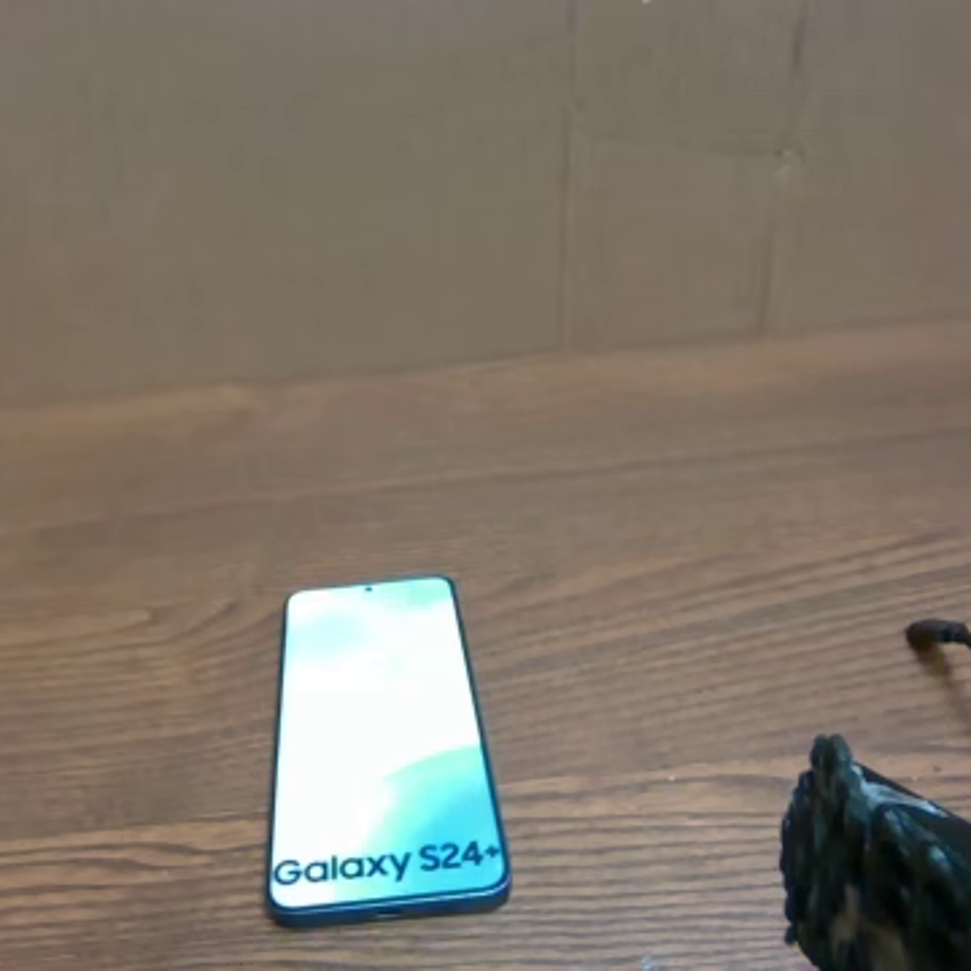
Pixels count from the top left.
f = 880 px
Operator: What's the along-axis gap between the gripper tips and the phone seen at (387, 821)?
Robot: about 13.4 cm
